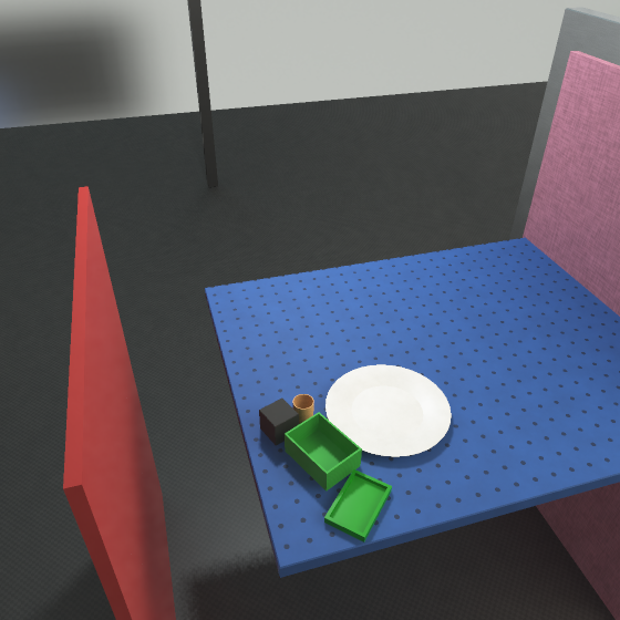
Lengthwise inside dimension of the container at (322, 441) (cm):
10.9
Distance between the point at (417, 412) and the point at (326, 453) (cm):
21.2
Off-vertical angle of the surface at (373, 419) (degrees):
90
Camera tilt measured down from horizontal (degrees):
37
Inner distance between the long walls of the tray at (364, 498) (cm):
6.1
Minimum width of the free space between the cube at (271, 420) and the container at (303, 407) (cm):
0.7
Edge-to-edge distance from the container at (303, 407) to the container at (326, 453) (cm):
1.7
